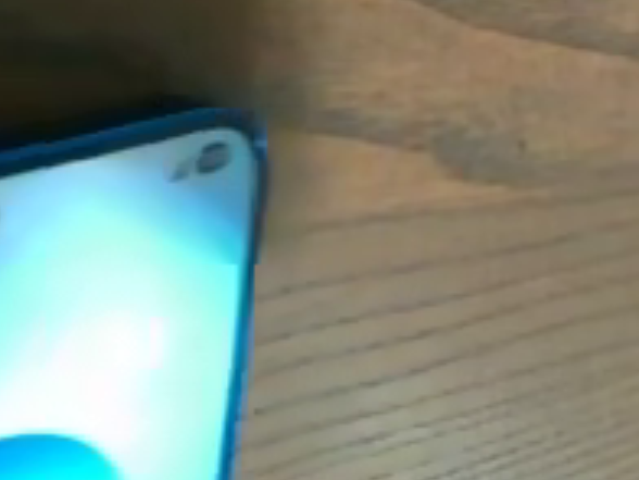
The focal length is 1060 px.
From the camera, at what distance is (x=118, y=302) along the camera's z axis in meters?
0.104

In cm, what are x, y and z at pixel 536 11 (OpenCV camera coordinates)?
(2.7, -3.0, 14.9)

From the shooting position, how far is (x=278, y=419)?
0.470 ft

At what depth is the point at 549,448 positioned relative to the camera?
0.198 metres

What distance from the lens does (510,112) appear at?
0.153 m

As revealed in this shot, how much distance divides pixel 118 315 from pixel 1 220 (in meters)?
0.019

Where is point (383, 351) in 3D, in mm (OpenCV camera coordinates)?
(8, 15, 153)

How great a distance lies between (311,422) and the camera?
0.148m

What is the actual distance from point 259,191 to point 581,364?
0.299 feet

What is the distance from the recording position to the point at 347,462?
0.158 metres

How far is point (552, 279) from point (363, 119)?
0.057 metres

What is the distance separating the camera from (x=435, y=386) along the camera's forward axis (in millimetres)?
166

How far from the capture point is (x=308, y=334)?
0.141 m

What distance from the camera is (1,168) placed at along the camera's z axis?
9.1 centimetres

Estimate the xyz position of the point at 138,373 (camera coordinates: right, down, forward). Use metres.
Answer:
(-0.019, 0.014, 0.109)
